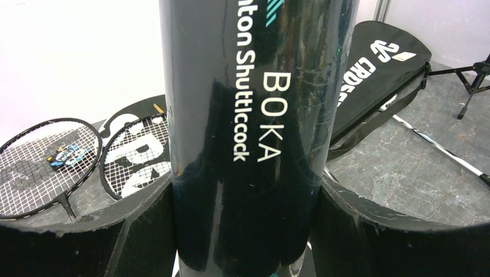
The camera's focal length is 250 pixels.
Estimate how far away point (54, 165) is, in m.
0.434
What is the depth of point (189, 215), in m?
0.096
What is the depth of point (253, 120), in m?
0.075
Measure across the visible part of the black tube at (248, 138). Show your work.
Physical size ≈ 5.7 cm
Edge pixels: (170, 138), (329, 138)
Apparent size = 329 − 170 = 159 px
